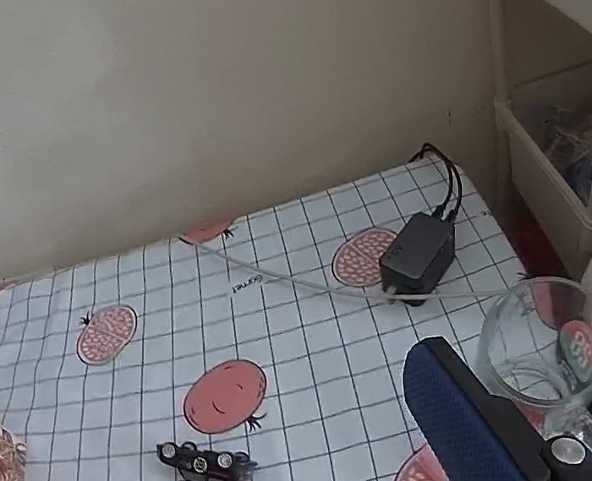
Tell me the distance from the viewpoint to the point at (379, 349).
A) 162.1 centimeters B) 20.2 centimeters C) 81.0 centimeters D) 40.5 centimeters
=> D
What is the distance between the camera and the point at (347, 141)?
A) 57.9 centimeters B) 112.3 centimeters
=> A
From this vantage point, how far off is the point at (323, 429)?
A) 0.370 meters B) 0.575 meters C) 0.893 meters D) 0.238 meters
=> A
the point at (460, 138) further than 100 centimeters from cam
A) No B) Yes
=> A
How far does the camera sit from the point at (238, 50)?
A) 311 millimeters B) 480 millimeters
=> B
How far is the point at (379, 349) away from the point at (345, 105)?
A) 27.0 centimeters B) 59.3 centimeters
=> A
